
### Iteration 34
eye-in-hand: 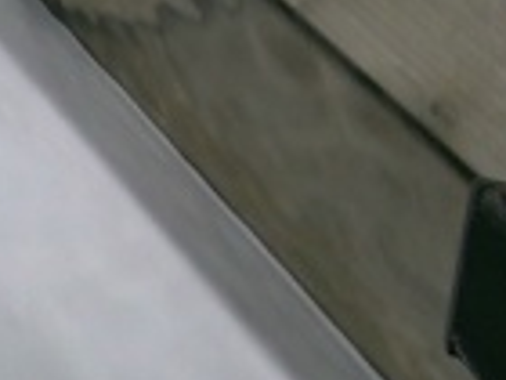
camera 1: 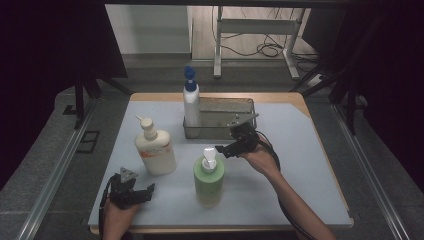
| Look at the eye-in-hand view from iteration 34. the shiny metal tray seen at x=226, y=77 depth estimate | 0.191 metres. |

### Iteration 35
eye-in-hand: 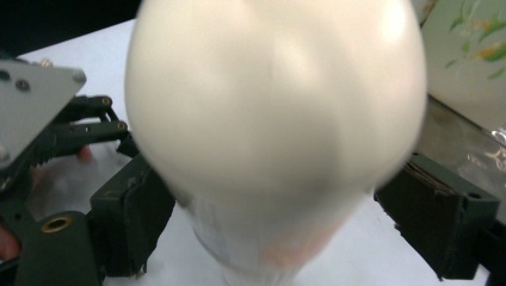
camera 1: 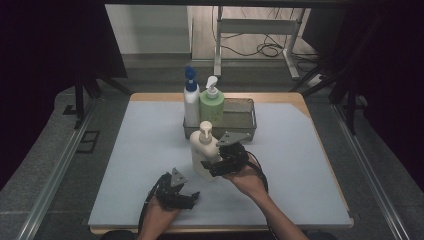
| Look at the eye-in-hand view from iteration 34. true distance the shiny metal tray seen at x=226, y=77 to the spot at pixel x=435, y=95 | 0.096 metres. |
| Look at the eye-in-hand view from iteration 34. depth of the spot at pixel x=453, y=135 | 0.259 metres. |
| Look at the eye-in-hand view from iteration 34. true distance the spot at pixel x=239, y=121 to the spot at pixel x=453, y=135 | 0.088 metres. |
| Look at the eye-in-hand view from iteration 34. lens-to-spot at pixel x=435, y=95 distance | 0.265 metres. |
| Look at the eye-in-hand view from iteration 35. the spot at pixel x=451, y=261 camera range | 0.064 metres. |
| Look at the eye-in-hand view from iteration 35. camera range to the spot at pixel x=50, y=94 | 0.123 metres. |
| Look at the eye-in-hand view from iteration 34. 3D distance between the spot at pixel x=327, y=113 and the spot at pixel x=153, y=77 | 0.065 metres. |
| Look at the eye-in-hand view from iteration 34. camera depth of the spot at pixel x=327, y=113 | 0.171 metres. |
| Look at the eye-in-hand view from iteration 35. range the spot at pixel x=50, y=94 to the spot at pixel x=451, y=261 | 0.167 metres. |
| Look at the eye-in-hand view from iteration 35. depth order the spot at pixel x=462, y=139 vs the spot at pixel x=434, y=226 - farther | The spot at pixel x=462, y=139. |
